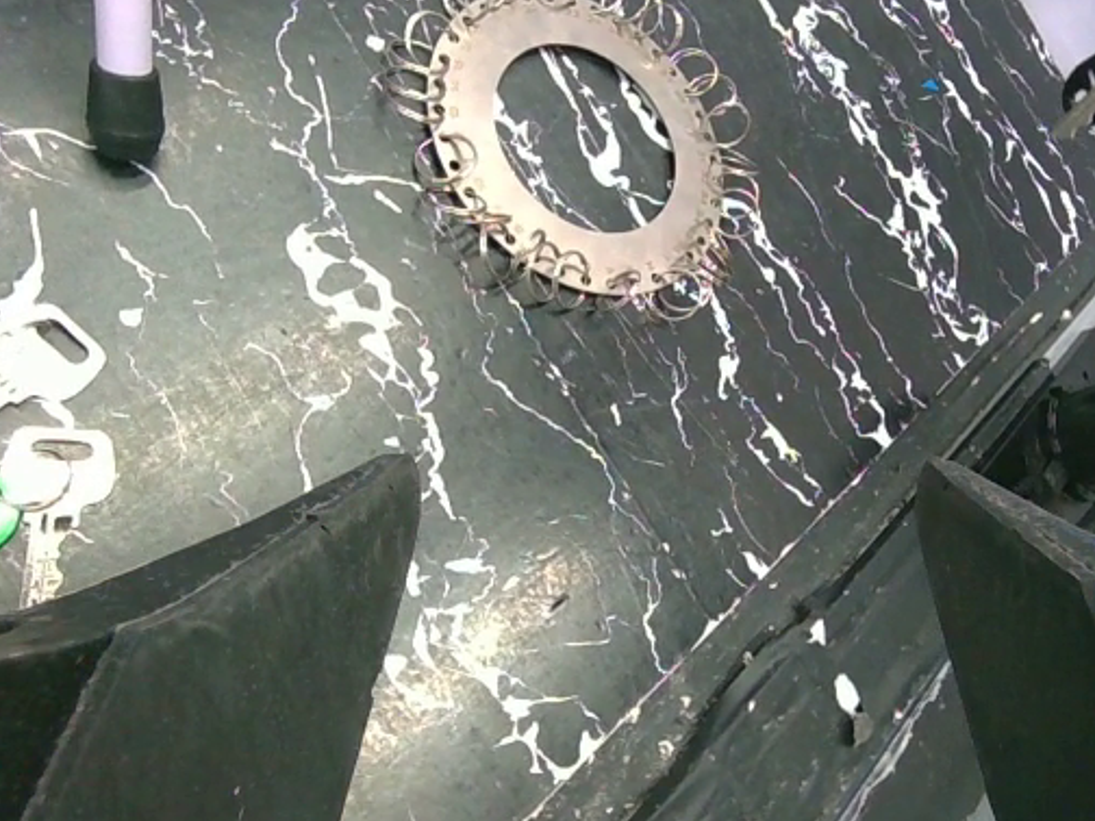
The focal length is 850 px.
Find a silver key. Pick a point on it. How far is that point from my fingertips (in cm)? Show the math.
Where the fingertips would meet: pixel (666, 480), depth: about 14.9 cm
Silver key: pixel (33, 370), depth: about 22.7 cm
Ahead = object depth - fingertip depth = 22.7 - 14.9 = 7.8 cm
Right of the fingertips: about -17.2 cm
Down from the fingertips: about -2.0 cm
Distance = sqrt(ahead^2 + right^2 + down^2) = sqrt(7.8^2 + (-17.2)^2 + (-2.0)^2) = 19.0 cm
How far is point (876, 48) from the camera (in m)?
0.505
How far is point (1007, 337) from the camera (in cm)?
50.4
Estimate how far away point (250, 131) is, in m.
0.281
